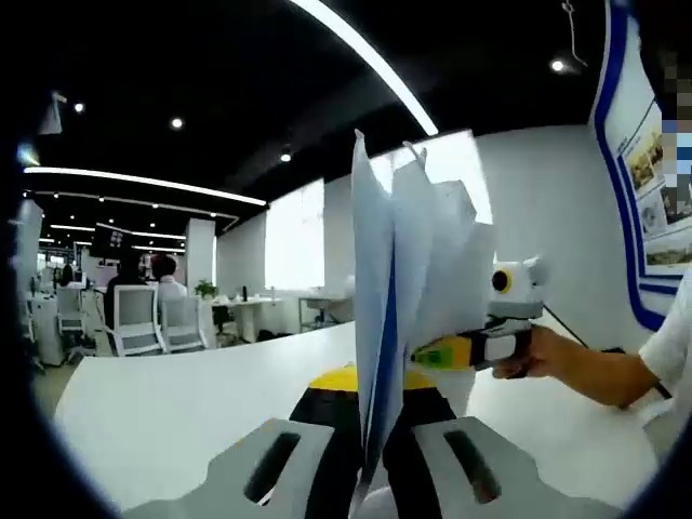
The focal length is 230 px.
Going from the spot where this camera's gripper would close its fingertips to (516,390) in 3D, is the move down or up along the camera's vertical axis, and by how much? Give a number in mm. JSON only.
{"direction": "down", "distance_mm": 228}

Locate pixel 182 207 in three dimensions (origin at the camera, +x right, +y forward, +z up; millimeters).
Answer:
(-4141, 3759, 1188)

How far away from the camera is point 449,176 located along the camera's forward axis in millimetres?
2454

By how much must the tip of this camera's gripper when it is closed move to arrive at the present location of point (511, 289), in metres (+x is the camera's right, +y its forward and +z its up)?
(0.165, 0.092, 0.018)

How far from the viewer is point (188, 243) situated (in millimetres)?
4148

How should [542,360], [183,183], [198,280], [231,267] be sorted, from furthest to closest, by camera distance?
1. [231,267]
2. [198,280]
3. [183,183]
4. [542,360]

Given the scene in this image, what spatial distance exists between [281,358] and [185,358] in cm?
35.8

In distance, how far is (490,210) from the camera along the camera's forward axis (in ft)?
7.106

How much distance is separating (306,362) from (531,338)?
636 millimetres

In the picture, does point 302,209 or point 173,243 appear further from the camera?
point 173,243

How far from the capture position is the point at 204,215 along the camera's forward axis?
15.055 ft

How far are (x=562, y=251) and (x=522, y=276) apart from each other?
2300 mm

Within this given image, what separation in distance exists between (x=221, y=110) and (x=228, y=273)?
4790mm

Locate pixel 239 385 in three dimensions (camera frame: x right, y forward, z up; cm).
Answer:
(-31.8, 44.1, -31.3)

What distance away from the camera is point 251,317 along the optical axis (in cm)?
313.2

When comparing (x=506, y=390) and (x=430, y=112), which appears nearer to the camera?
(x=506, y=390)

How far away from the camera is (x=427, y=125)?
2072 mm

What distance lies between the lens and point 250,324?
3.155 metres

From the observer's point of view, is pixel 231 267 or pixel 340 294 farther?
pixel 231 267

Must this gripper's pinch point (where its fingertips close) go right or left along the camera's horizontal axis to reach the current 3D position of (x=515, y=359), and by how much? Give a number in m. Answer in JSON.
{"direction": "right", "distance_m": 0.174}

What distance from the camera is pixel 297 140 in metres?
2.830

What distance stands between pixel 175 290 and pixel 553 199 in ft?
12.683

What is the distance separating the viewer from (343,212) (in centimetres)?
328.5

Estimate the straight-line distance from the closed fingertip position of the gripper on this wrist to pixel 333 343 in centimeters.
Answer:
83.6

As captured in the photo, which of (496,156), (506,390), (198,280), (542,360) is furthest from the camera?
(198,280)

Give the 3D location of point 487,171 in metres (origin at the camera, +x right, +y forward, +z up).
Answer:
(1.360, 2.180, 1.001)

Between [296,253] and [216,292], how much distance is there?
1566mm
